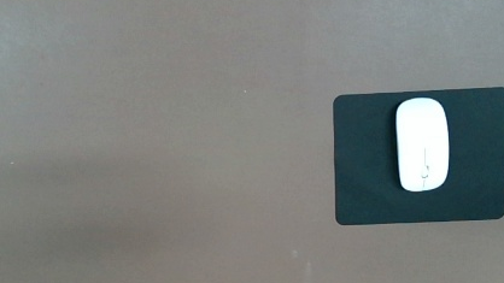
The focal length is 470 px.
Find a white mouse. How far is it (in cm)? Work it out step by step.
Location: (422, 124)
Opposite edges: (420, 97), (425, 190)
Size in the image = sqrt((425 - 420)^2 + (190 - 97)^2) = 93 px
Real size ≈ 11.0 cm
Depth = focal length * real size / size in the image = 470 * 11.0 / 93 = 55.6 cm
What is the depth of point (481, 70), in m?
0.54
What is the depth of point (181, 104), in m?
0.57
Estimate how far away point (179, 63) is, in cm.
55.9
